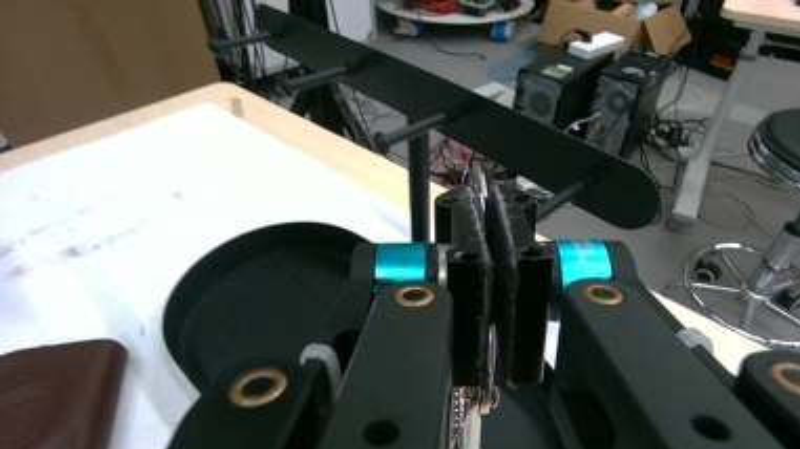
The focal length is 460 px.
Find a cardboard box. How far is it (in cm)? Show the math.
Location: (656, 34)
Edge pixels: (543, 25), (685, 28)
Span in the image = √((685 - 543)² + (28 - 25)²) = 142 px
Physical span ≈ 69.8 cm
Distance from the camera = focal length × physical span / span in the image = 460 × 69.8 / 142 = 226.1 cm
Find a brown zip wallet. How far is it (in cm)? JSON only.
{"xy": [59, 380], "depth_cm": 26.6}
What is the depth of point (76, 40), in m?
1.414
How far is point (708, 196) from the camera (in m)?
1.555
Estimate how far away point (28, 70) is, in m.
1.373
